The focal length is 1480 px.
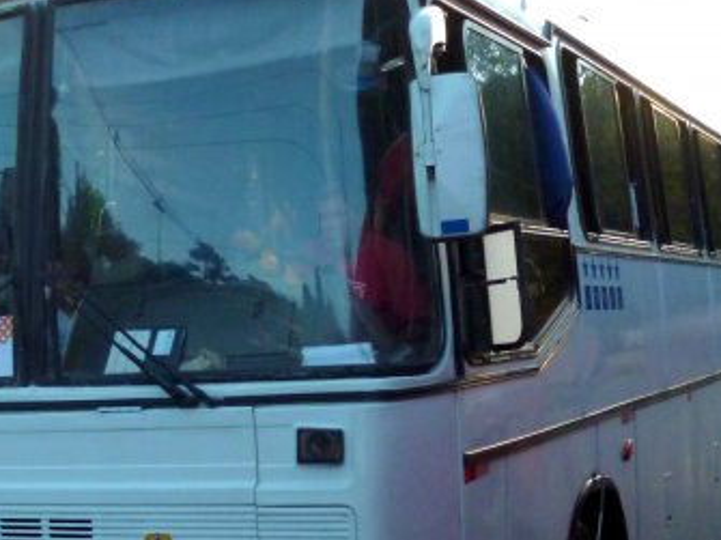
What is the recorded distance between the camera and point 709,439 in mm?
9074

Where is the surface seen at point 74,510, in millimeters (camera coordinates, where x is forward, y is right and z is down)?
(4407, -865, 728)

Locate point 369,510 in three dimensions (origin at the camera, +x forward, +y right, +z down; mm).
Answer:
(4080, 25, 668)

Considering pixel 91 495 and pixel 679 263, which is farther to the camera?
pixel 679 263

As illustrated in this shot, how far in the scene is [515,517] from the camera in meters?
4.98

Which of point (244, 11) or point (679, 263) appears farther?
point (679, 263)

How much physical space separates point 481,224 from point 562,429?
1713mm

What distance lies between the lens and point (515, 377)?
502 centimetres

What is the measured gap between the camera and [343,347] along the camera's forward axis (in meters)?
4.28

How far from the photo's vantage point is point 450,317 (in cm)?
437

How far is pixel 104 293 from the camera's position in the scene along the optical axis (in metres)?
4.57

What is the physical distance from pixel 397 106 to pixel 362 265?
0.48 metres

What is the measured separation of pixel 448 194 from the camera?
13.7ft

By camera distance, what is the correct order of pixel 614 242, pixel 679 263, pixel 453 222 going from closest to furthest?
pixel 453 222
pixel 614 242
pixel 679 263

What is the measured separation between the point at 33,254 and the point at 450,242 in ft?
4.34

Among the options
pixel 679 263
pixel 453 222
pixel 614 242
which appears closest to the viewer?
pixel 453 222

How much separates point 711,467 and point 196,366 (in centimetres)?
549

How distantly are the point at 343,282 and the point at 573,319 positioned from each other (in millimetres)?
1767

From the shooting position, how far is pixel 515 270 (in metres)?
4.66

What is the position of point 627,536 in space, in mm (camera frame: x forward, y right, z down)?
(6591, 1189, 1189)

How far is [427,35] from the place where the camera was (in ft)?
13.9

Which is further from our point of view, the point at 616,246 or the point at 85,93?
the point at 616,246

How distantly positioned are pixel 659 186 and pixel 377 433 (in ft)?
14.3
